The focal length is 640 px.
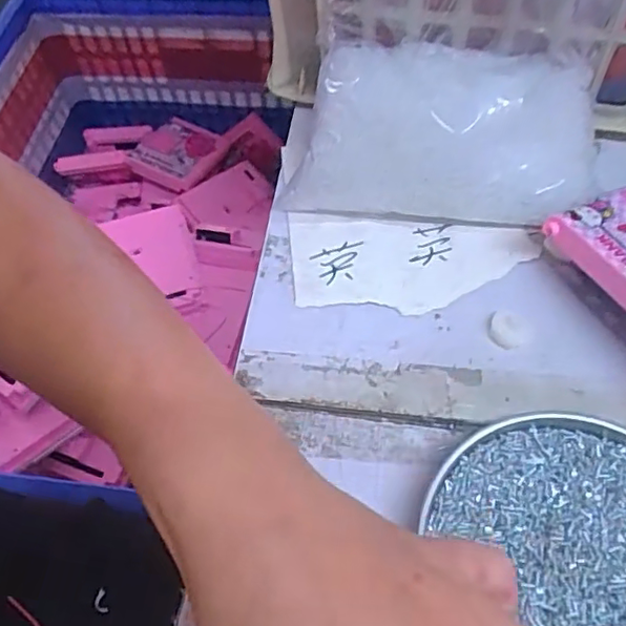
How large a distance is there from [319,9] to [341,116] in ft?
0.275

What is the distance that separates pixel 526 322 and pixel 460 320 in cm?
3.7

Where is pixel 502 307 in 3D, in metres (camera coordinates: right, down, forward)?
(0.108, -0.003, 0.362)

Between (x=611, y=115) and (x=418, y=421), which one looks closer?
(x=418, y=421)

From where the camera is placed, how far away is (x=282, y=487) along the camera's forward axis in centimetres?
20.5

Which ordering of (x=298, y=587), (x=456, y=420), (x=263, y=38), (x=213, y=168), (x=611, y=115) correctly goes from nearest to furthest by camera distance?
(x=298, y=587), (x=456, y=420), (x=611, y=115), (x=263, y=38), (x=213, y=168)

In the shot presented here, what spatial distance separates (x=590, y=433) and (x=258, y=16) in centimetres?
89.4

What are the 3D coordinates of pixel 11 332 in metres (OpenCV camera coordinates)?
(-0.127, 0.008, 0.268)

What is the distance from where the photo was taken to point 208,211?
42.28 inches

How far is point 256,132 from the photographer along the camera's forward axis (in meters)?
1.165

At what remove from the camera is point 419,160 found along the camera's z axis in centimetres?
36.5

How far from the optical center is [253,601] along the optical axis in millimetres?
184

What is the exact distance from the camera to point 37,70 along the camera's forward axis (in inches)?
42.42

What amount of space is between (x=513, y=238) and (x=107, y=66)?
3.182 feet

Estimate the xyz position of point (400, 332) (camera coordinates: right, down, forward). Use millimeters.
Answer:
(50, 11, 360)

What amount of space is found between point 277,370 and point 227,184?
80.7 centimetres

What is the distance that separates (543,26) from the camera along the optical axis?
1.281 ft

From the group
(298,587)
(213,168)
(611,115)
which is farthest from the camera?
(213,168)

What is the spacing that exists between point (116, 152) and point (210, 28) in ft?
0.894

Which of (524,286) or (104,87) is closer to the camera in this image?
(524,286)

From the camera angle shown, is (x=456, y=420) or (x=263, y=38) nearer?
(x=456, y=420)

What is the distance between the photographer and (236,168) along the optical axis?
112.6 cm

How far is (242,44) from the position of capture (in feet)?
3.413
